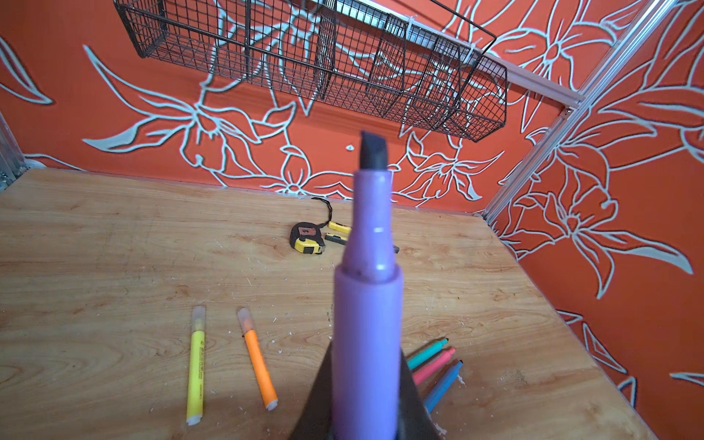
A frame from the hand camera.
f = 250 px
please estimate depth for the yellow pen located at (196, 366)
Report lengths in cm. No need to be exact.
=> 31
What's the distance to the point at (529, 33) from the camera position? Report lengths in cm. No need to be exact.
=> 53
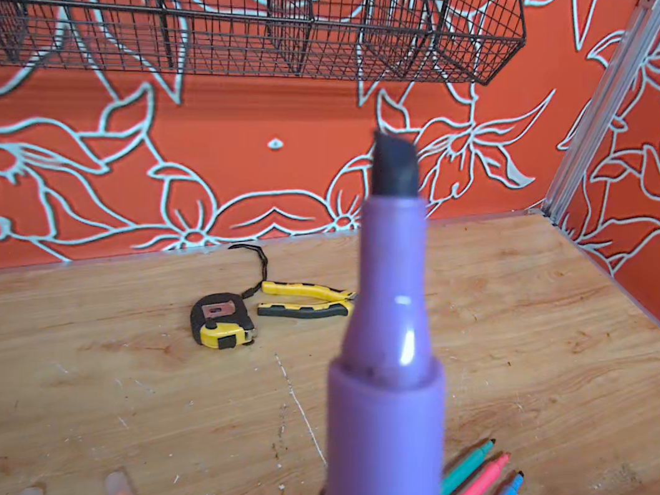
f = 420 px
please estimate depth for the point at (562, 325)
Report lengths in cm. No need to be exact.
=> 57
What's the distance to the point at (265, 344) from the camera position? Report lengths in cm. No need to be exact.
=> 50
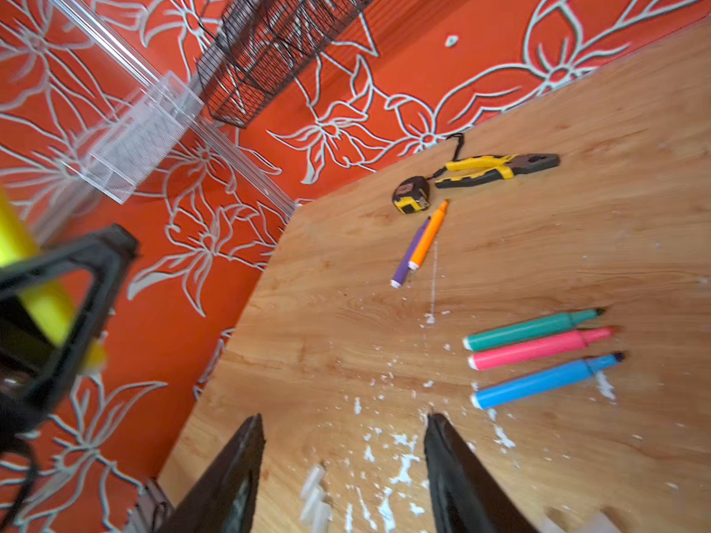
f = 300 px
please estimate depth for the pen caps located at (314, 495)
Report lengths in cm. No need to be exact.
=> 36
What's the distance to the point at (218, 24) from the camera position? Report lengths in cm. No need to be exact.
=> 57
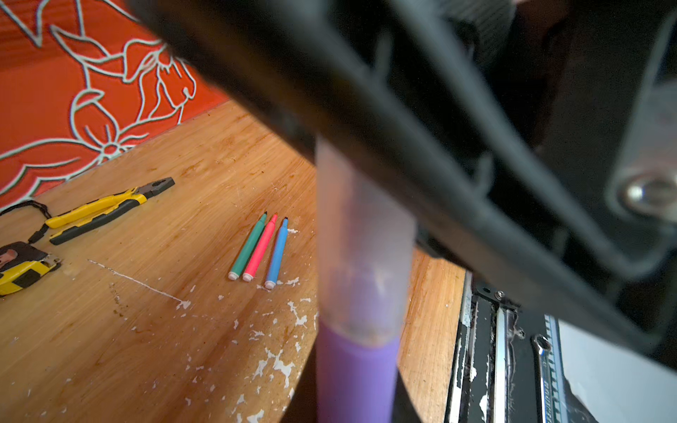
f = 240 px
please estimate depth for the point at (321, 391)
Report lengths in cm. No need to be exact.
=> 6
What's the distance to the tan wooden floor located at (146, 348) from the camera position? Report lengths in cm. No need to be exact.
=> 29
